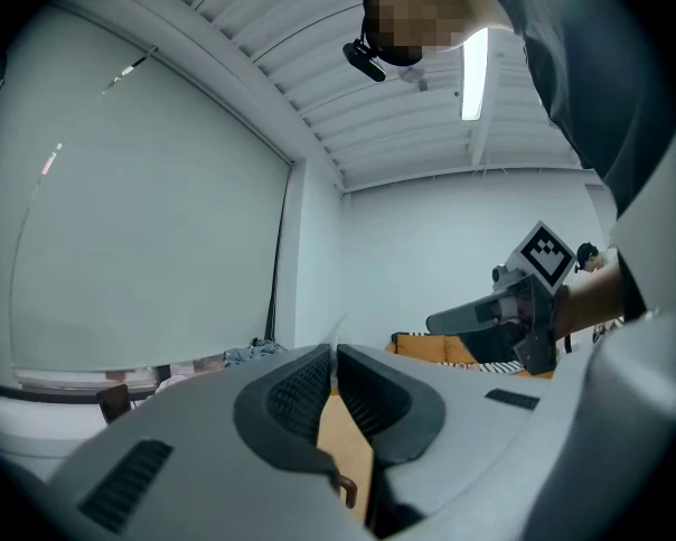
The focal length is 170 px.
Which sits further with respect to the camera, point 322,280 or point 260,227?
point 322,280

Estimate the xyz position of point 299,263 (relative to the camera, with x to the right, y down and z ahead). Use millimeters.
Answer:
(-331, -57, 1421)

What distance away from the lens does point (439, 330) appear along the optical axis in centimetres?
18.8

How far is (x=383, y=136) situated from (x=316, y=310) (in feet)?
6.563

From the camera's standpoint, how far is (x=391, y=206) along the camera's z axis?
215.3 cm

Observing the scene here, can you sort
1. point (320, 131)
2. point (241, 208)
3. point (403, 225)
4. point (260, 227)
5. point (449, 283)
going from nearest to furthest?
point (241, 208)
point (260, 227)
point (320, 131)
point (449, 283)
point (403, 225)

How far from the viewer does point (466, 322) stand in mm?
165

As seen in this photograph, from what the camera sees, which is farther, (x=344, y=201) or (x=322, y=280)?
(x=344, y=201)

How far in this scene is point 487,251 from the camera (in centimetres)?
160.0

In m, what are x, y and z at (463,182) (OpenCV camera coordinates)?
(1.674, -1.149, 1.782)

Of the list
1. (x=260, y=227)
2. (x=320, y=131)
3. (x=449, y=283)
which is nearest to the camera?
(x=260, y=227)

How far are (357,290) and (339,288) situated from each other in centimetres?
25.2

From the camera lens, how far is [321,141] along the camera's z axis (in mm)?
1656

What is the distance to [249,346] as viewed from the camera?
1.141 metres

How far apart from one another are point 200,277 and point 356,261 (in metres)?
1.757

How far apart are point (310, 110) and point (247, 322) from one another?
2.042m

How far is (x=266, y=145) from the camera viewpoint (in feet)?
4.432

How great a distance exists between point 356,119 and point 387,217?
1246 millimetres

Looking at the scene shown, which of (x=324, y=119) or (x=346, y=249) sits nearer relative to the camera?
(x=324, y=119)

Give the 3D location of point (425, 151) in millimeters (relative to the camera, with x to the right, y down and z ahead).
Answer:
(1064, -1406, 1635)

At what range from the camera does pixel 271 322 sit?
1.365 m

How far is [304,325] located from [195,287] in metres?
0.897

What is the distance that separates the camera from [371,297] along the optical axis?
2084 mm
